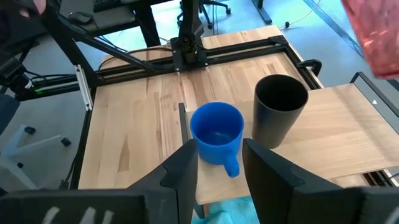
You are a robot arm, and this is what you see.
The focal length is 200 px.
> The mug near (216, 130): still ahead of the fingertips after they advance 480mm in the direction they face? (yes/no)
No.
